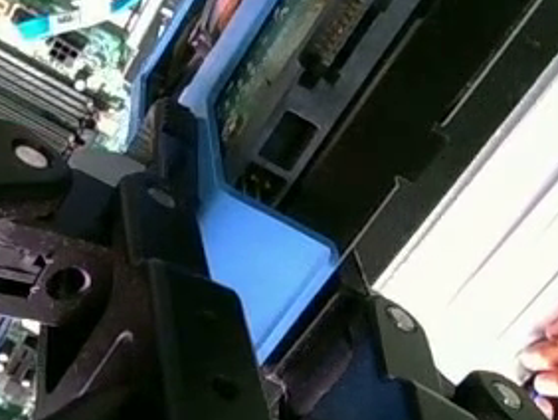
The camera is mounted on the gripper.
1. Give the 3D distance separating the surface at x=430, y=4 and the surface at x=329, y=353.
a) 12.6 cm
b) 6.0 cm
b) 6.0 cm
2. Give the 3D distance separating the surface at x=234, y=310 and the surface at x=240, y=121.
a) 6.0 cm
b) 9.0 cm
a) 6.0 cm
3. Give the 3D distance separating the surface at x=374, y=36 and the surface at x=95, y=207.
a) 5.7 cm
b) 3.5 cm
a) 5.7 cm
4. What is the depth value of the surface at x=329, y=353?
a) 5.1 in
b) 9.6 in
a) 5.1 in
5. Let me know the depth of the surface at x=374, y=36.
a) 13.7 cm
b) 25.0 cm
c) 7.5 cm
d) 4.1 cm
a) 13.7 cm
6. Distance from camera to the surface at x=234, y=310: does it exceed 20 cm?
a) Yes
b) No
b) No
